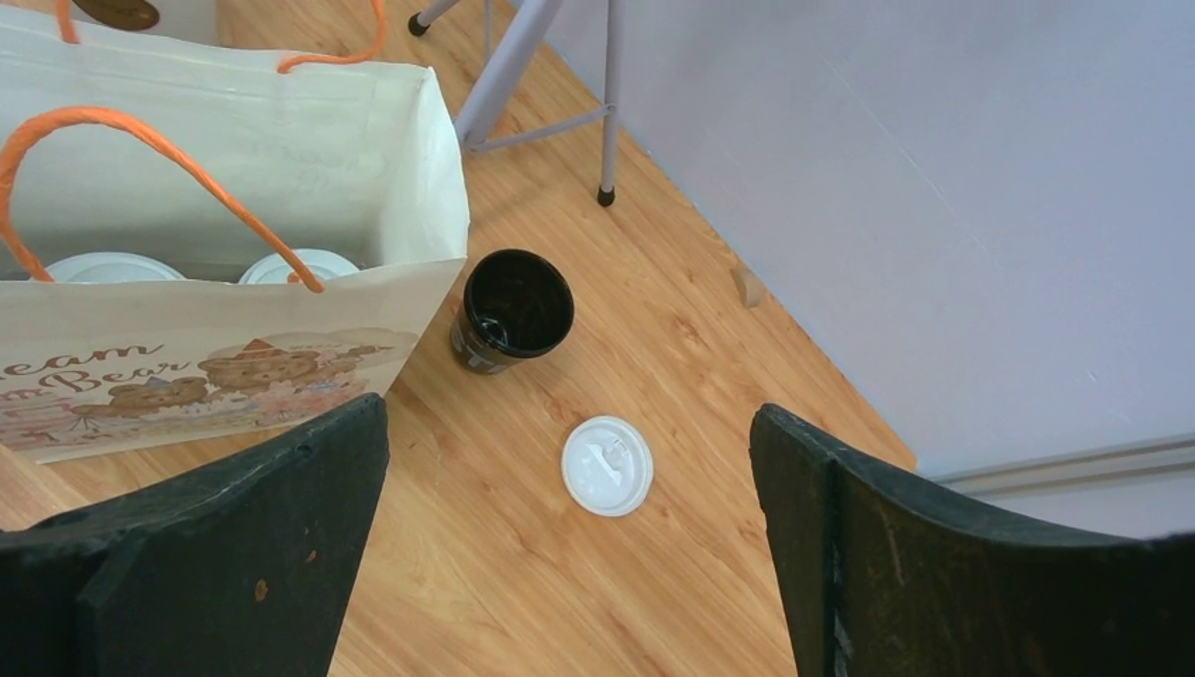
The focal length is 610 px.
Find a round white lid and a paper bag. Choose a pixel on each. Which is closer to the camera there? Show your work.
Round white lid: at (608, 468), depth ≈ 57.2 cm
Paper bag: at (147, 363), depth ≈ 28.5 cm
Comparison: 28.5 < 57.2
Closer: paper bag
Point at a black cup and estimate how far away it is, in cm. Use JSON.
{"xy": [512, 323], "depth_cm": 54.7}
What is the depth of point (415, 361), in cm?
52.6
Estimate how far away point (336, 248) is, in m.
0.438
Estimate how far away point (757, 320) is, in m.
0.754
